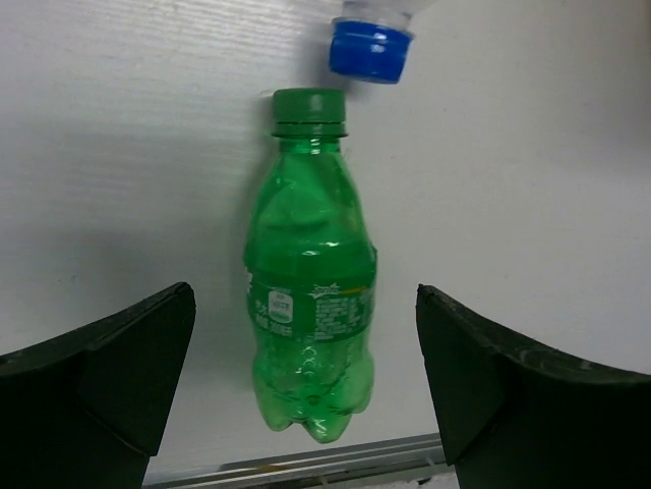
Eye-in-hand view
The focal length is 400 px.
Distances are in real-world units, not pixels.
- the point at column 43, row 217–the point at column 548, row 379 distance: 194 mm
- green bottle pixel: column 310, row 295
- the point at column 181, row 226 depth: 190 mm
